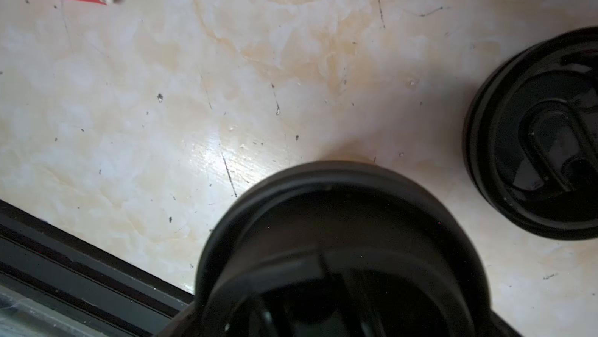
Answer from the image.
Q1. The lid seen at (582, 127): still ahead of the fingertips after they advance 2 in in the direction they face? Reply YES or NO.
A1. YES.

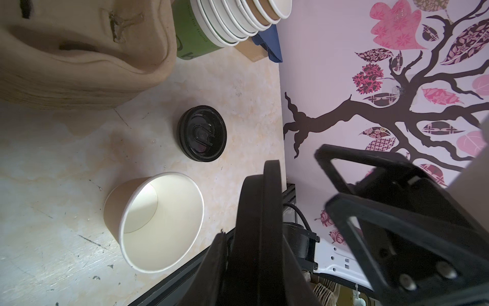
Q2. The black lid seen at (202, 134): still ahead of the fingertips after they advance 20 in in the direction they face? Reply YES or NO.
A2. NO.

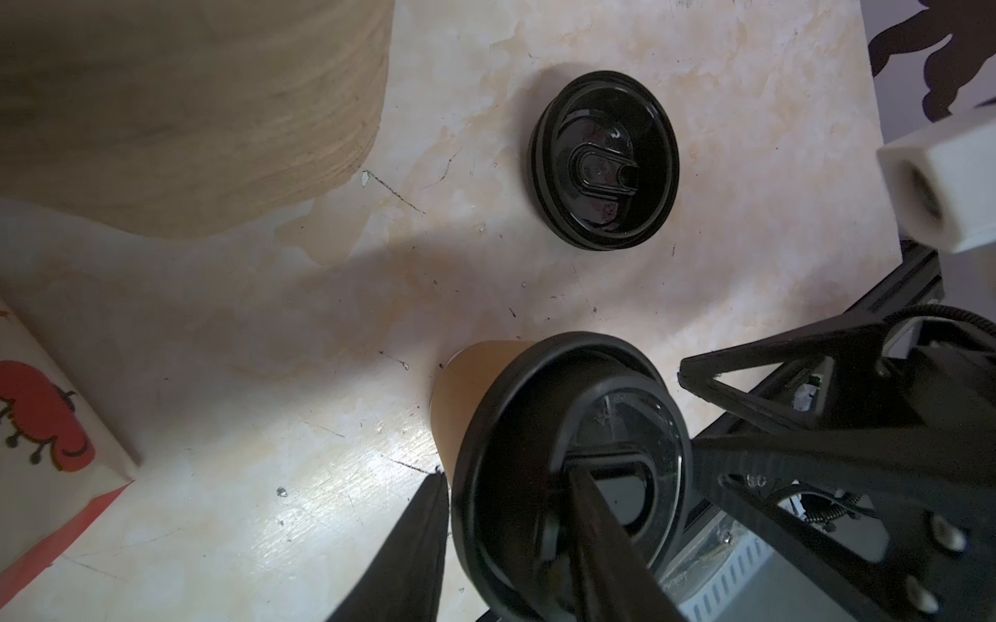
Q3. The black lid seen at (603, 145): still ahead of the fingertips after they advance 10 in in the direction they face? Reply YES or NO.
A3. NO.

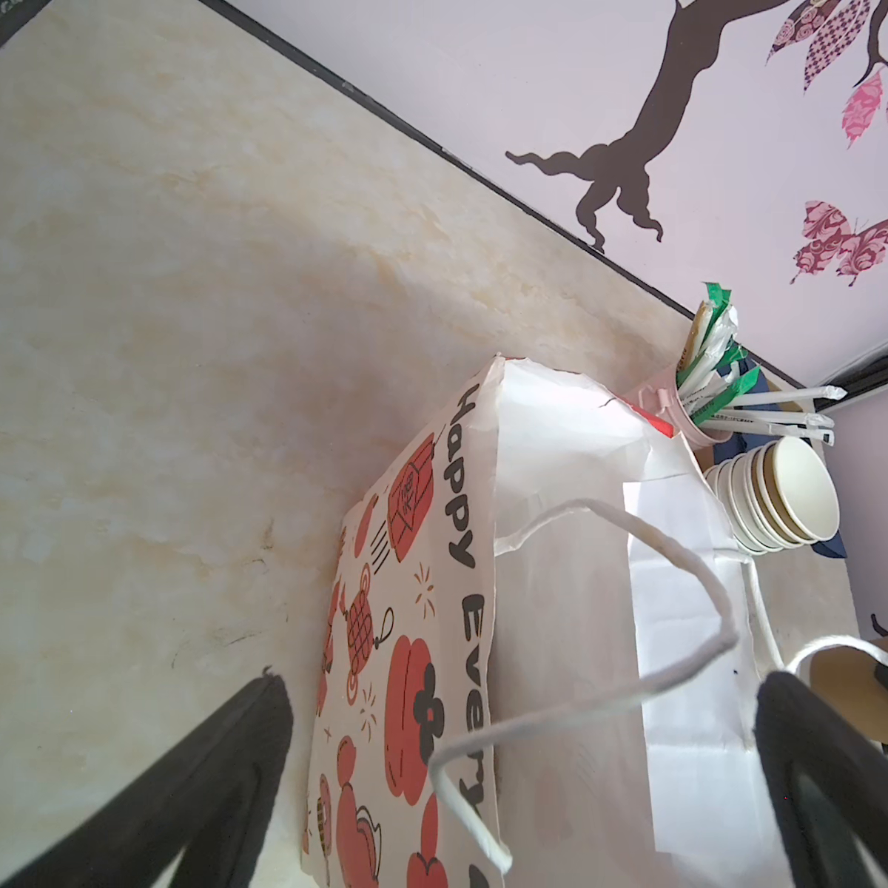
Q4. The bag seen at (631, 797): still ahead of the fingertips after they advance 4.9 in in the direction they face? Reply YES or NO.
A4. NO.

